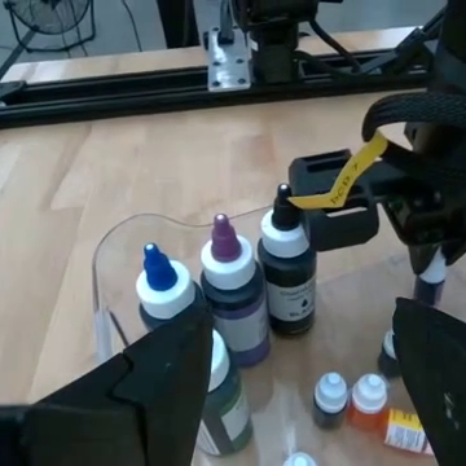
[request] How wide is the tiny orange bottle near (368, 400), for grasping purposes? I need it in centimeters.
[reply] 1.9 centimeters
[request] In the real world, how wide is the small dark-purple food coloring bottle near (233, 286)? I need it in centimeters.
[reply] 3.2 centimeters
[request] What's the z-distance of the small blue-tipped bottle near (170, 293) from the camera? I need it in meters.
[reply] 0.198 meters
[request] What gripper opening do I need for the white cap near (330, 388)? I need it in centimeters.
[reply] 1.8 centimeters
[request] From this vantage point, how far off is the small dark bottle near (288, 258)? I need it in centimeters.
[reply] 23.4 centimeters
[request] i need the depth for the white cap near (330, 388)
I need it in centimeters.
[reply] 22.6 centimeters
